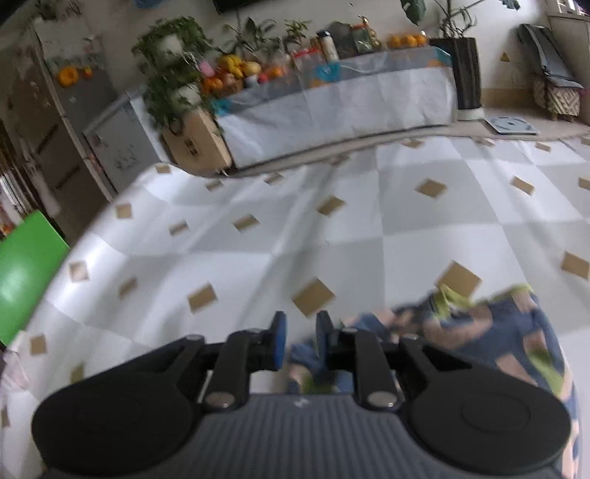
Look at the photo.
<question>Is the spot at pixel 384,329 or the spot at pixel 222,314 the nearer one?</question>
<answer>the spot at pixel 384,329</answer>
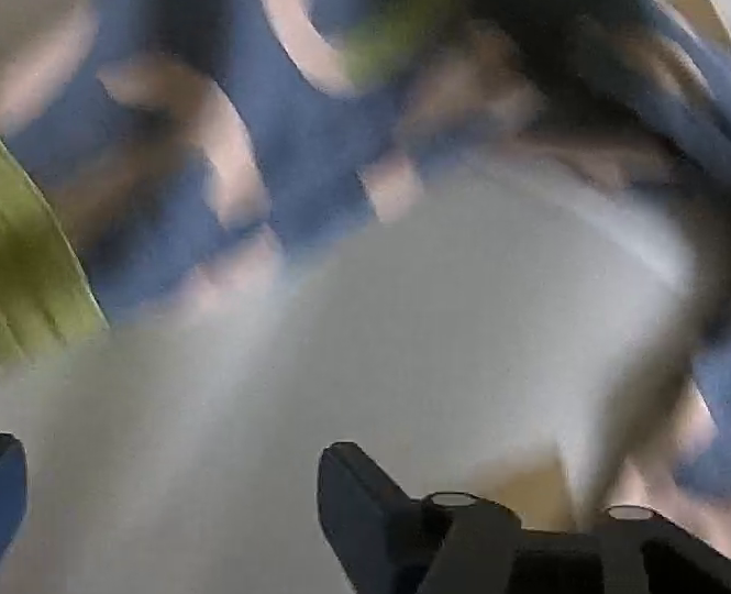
<question>Is the spot at pixel 8,85 or the spot at pixel 668,362 the nearer one?</question>
<answer>the spot at pixel 8,85</answer>
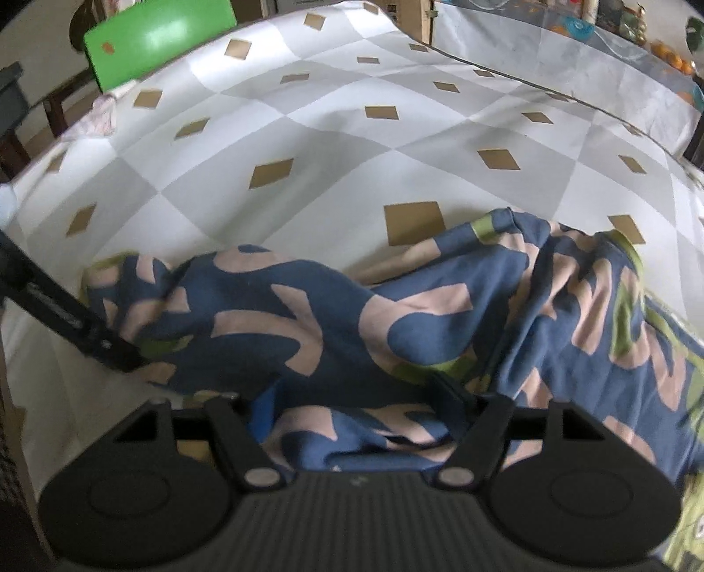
<question>Is the spot at pixel 266,234 or the spot at pixel 590,125 the nearer one?</question>
<answer>the spot at pixel 266,234</answer>
